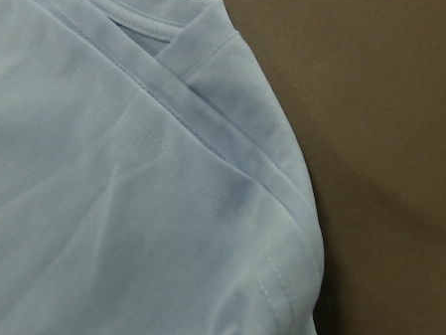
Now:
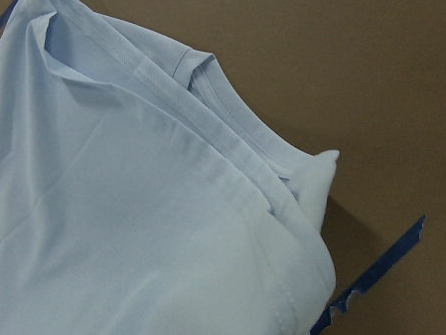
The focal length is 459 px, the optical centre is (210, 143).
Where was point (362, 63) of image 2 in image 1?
[408, 20]
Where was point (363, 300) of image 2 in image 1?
out of view
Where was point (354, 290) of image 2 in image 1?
out of view
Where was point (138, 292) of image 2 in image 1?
out of view
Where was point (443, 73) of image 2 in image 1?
out of view
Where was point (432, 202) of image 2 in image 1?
out of view
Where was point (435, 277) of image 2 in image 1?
out of view
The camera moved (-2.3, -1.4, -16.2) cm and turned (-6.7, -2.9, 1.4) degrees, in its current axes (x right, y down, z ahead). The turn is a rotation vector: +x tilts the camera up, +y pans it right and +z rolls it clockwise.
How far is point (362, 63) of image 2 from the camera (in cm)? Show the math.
In image 1: (408, 20)
Lens distortion: small
With the camera's turn undone = (408, 20) rotated by (6.7, 2.9, -1.4) degrees = (441, -49)
Parallax in y = -49 − 63 = -112 px
Pixels from centre = -49 − 143 = -192 px
Depth = (focal length × move down − pixels from centre × move ahead) ÷ parallax = (459 × (-1.4) − (-192) × (-16.2)) ÷ (-112) = (-642.6 − 3110.4) ÷ (-112) = -3753 ÷ (-112) = 33.5 cm
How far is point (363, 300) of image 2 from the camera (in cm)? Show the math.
In image 1: out of view, so can't triangulate
Depth by eye ≈ 31.8 cm
